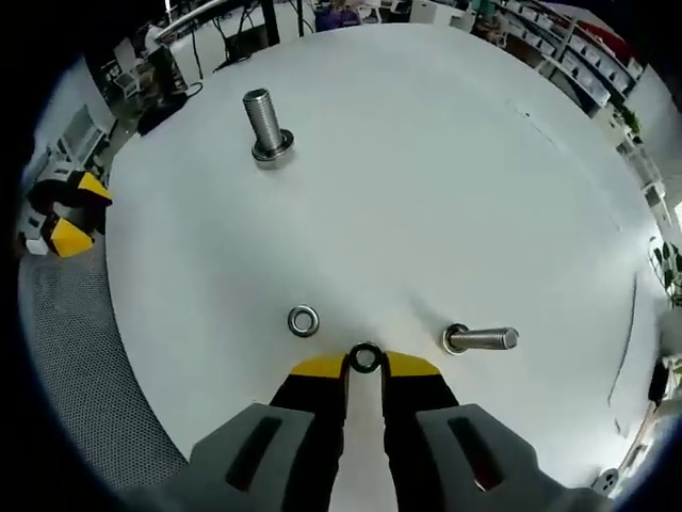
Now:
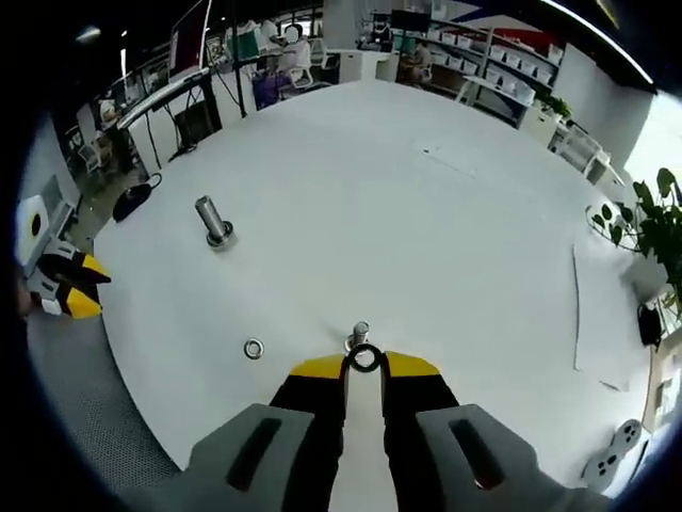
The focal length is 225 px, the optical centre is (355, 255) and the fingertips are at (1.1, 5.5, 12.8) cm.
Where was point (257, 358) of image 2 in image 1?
[307, 336]
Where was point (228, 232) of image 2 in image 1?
[285, 144]
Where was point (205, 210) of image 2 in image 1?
[257, 107]
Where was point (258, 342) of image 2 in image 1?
[312, 313]
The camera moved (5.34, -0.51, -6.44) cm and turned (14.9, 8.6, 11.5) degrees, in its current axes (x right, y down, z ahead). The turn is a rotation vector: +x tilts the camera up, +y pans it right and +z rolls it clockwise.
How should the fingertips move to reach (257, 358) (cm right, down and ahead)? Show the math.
Match in image 1: (307, 336)
Lens distortion: too large to triangulate
Depth ≈ 17.2 cm
Right of the camera ≈ -8.7 cm
Down from the camera ≈ 9.2 cm
Offset = (right, down, depth) − fingertips = (-8.7, 9.2, 17.2) − (1.1, 5.5, 12.8) = (-9.8, 3.7, 4.4) cm
Would closing now pinch that exact spot? no
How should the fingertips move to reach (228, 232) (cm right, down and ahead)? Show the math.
Match in image 1: (285, 144)
Lens distortion: too large to triangulate
Depth ≈ 22.9 cm
Right of the camera ≈ -14.6 cm
Down from the camera ≈ -2.7 cm
Offset = (right, down, depth) − fingertips = (-14.6, -2.7, 22.9) − (1.1, 5.5, 12.8) = (-15.7, -8.2, 10.1) cm
Would closing now pinch that exact spot? no
